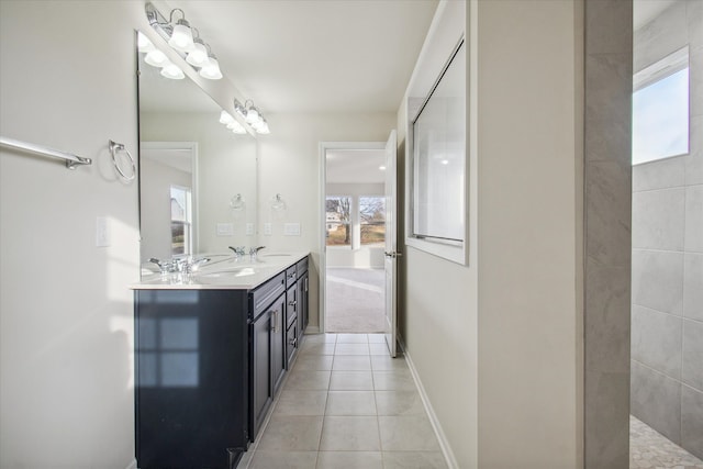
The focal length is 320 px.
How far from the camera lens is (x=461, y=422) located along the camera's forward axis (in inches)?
56.4

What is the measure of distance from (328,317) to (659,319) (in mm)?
3213

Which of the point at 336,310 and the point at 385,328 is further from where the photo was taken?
the point at 336,310

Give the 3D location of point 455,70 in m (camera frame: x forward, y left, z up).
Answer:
(1.75, -0.57, 0.90)

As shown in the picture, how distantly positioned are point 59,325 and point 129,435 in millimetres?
708

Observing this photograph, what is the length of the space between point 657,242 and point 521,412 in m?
1.37

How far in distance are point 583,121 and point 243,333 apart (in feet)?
5.60

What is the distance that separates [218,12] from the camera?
1.89 m

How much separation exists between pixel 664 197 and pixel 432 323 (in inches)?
57.5

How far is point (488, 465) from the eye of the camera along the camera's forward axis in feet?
4.07

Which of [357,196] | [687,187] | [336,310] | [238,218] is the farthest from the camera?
[357,196]

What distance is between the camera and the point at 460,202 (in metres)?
1.61

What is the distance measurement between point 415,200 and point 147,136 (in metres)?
1.92

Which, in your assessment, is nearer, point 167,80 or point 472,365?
point 472,365

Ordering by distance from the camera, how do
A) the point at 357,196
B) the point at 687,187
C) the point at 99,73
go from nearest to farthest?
the point at 99,73 → the point at 687,187 → the point at 357,196

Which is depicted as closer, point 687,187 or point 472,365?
point 472,365

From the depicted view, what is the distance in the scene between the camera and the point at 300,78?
8.92ft

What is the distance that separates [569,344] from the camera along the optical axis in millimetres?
1226

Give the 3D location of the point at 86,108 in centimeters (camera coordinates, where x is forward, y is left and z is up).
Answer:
(128, 106, 51)

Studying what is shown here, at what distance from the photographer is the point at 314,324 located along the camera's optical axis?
3568mm

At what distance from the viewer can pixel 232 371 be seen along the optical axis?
5.05ft

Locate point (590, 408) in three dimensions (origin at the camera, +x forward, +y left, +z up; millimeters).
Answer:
(1201, -901, -655)

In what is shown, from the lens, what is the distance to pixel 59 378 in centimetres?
115
